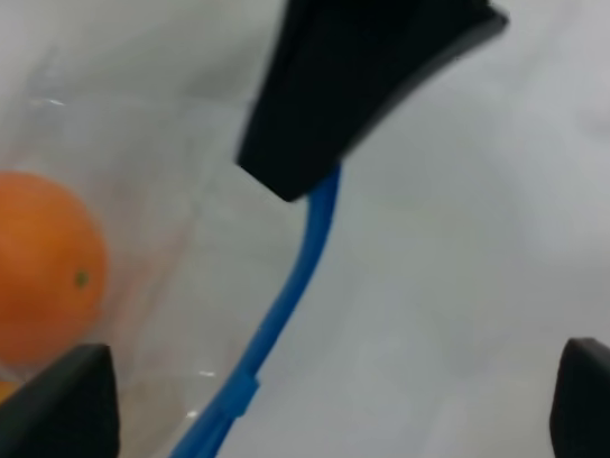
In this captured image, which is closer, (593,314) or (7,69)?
(593,314)

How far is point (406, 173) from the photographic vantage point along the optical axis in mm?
310

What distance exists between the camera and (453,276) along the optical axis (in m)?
0.292

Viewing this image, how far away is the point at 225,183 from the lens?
1.035 ft

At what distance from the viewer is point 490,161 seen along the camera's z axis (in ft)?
1.005

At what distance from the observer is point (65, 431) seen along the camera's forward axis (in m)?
0.102

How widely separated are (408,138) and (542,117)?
61 mm

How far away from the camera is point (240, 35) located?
1.131ft

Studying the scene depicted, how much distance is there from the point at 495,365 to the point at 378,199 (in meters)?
0.087

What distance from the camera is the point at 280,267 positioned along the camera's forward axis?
0.981 ft

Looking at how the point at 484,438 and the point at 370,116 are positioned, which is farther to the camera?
the point at 484,438

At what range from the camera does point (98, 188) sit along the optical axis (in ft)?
1.052

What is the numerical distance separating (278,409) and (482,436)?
82 mm

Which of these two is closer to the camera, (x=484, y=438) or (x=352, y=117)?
(x=352, y=117)

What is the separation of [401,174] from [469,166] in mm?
30

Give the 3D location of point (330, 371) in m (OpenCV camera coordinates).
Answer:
(0.011, 0.059, 0.285)

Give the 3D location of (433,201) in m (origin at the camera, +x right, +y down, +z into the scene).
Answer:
(0.058, -0.012, 0.305)

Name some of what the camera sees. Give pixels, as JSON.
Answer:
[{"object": "strip", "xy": [289, 287]}]
